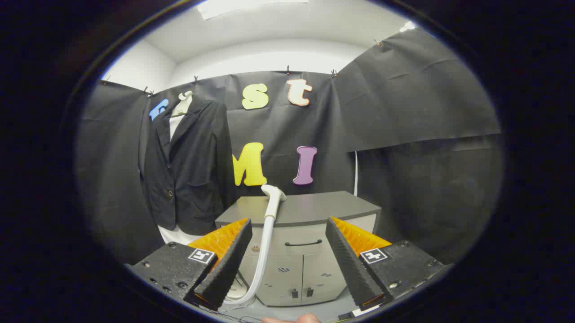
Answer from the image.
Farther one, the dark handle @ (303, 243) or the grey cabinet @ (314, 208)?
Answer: My answer is the grey cabinet.
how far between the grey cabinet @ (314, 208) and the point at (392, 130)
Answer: ~0.597 m
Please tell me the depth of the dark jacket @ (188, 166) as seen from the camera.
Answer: About 0.431 m.
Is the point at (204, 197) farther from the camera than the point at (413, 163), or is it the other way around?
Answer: That's the point at (413, 163).
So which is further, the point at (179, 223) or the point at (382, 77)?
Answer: The point at (382, 77), it's more distant.
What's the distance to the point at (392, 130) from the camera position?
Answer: 0.599 m, roughly.
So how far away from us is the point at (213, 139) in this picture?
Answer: The camera is 0.454 m from the point at (213, 139).
